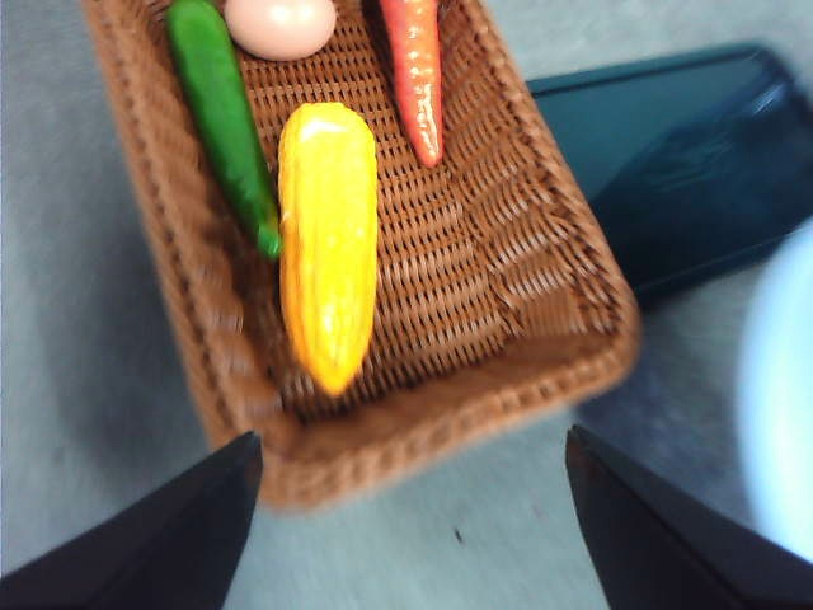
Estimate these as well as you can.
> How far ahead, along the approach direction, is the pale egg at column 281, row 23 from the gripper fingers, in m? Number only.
0.239
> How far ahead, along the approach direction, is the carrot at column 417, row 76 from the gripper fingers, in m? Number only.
0.236
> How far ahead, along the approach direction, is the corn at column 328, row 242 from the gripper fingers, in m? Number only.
0.146
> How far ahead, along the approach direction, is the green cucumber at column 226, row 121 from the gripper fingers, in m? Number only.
0.196
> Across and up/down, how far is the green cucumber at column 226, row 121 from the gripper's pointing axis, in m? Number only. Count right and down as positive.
(-0.095, -0.056)
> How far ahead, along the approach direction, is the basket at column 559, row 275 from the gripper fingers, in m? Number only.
0.175
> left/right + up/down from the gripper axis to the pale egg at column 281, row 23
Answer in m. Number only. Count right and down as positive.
(-0.073, -0.104)
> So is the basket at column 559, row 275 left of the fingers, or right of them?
right
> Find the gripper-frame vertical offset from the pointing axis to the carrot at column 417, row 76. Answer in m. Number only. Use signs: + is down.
-0.077
